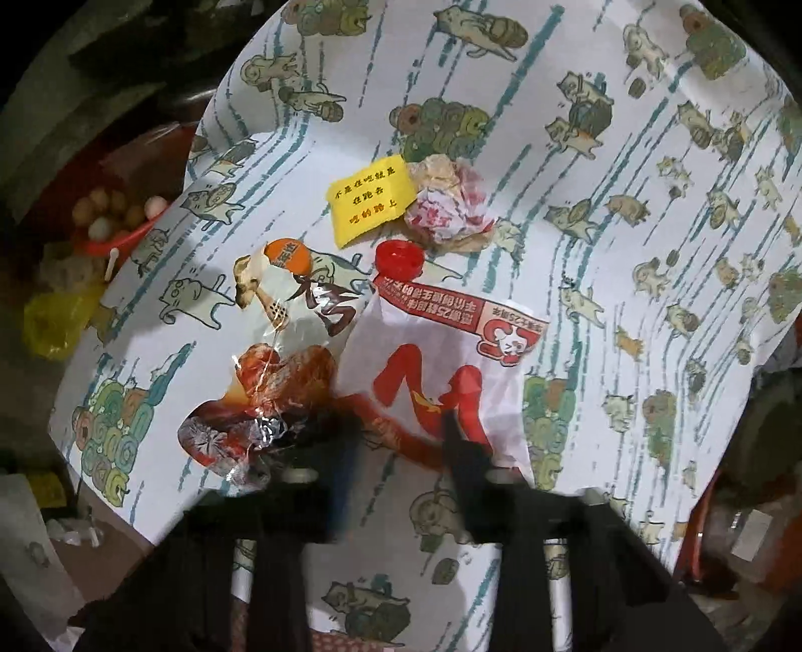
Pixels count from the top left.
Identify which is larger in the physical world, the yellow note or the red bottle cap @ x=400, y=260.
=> yellow note
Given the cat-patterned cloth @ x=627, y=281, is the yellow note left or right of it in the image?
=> left
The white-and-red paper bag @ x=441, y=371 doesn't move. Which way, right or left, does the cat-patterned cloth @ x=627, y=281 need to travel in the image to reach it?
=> left
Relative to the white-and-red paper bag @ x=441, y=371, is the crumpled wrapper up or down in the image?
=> up
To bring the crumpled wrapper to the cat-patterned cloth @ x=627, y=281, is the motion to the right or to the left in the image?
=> right
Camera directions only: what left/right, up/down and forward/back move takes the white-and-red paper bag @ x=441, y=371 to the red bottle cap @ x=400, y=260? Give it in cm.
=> left by 2.2; up by 6.5; forward by 1.9
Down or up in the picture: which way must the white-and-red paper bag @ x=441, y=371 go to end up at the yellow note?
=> up
